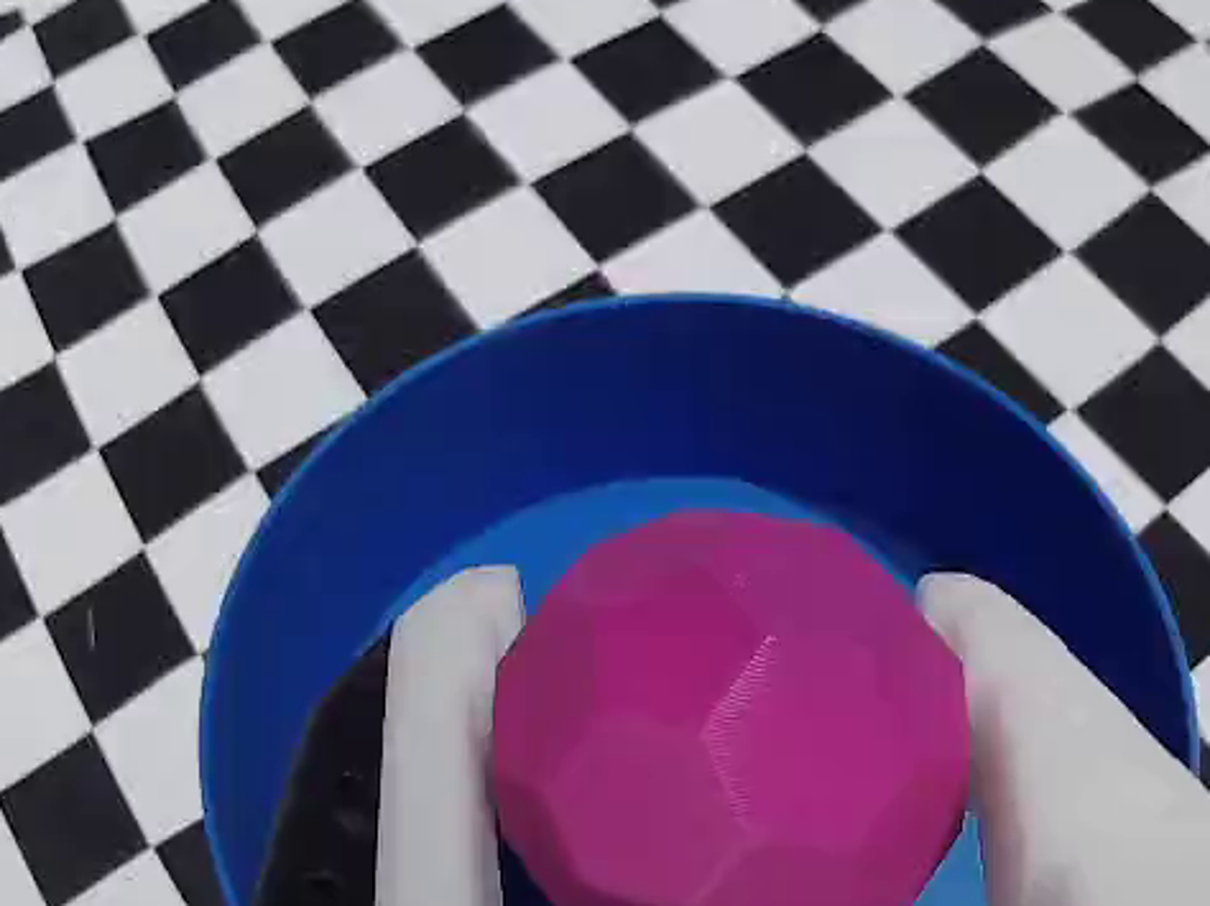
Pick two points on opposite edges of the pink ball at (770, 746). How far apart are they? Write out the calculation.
True span ≈ 3.3 cm
Opposite edges: (493, 746), (966, 746)
Span in pixels = 966 − 493 = 473 px
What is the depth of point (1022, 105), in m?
0.232
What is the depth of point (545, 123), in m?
0.224
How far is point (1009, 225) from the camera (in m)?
0.217
